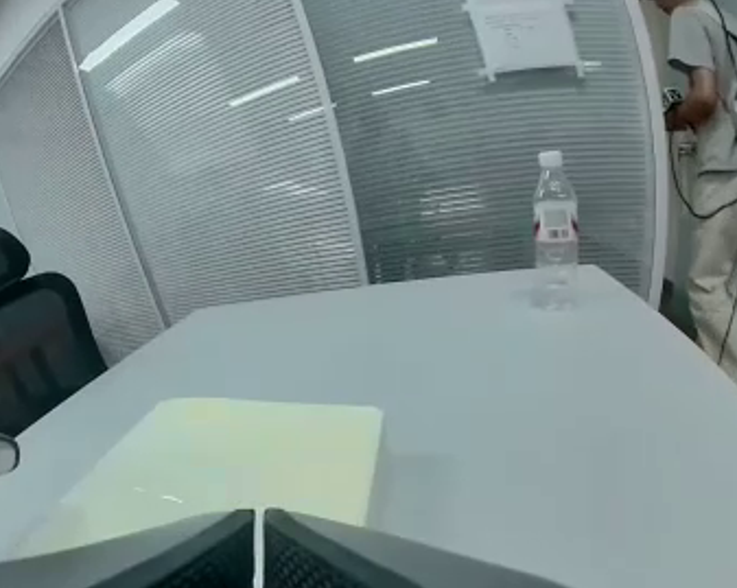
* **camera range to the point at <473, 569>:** 2.5 inches
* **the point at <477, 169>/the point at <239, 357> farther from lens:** the point at <477, 169>
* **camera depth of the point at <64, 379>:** 19.5 inches
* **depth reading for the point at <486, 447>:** 10.9 inches
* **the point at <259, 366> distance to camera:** 18.6 inches
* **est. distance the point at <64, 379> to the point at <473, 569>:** 31.7 inches
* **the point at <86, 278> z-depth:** 56.8 inches
